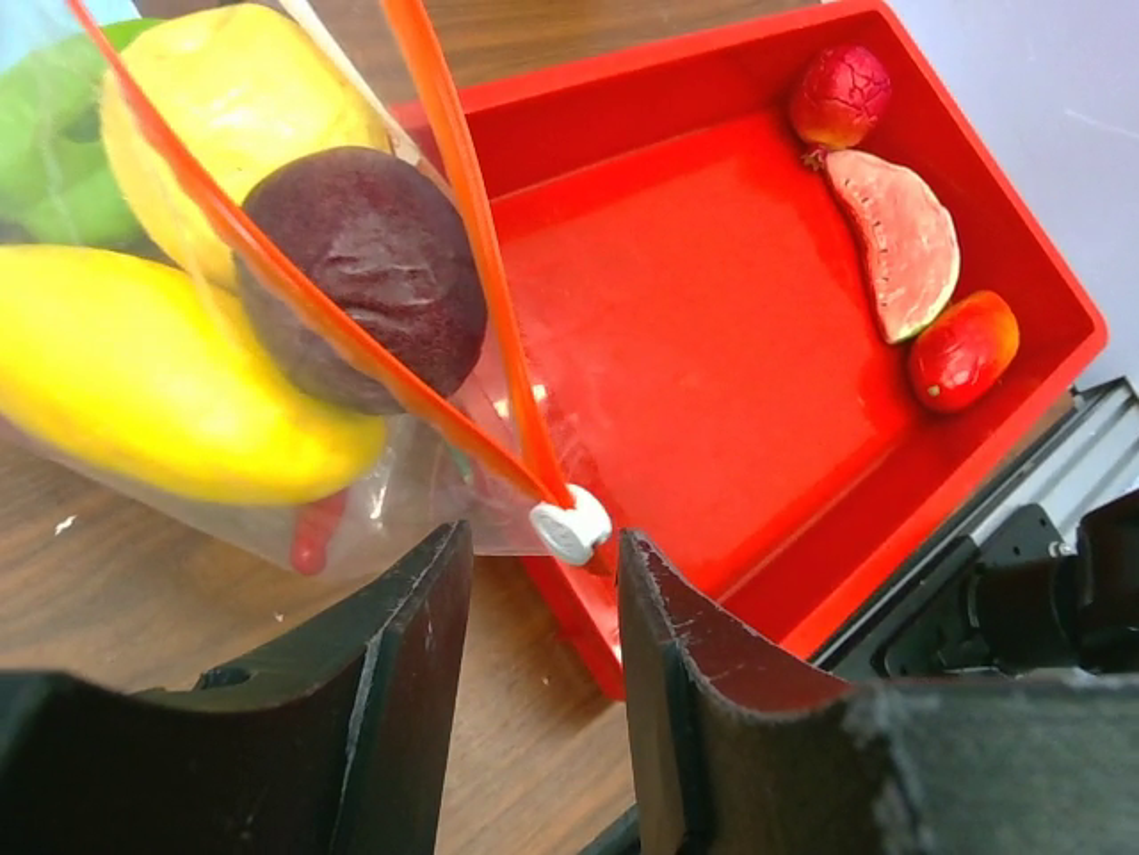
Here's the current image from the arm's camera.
Given the watermelon slice and the red tray, the farther one from the lens is the watermelon slice.
The red fruit at (967, 348) lies at roughly 17.5 in from the camera.
The physical width of the watermelon slice comes out to 2.4 in.
Width-wise, the red fruit at (967, 348) comes in at 2.1 in.
